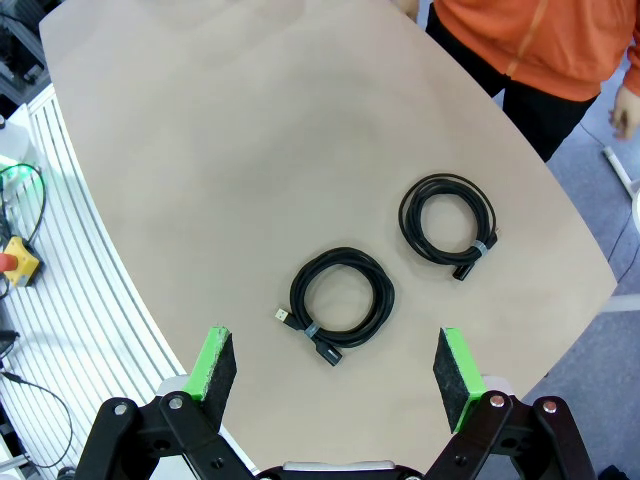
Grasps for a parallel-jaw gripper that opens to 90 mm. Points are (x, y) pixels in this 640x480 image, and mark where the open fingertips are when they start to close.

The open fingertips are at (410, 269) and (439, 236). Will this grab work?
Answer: Yes

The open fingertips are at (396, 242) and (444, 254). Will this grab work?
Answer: No

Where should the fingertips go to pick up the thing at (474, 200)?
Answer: [[414, 174], [437, 204]]

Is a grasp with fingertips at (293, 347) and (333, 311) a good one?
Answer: Yes

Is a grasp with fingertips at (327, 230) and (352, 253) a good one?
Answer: No

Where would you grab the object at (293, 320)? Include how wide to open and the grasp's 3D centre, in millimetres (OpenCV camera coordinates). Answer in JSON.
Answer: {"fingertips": [[294, 263], [320, 285]], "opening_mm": 43, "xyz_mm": [-18, 32, 450]}

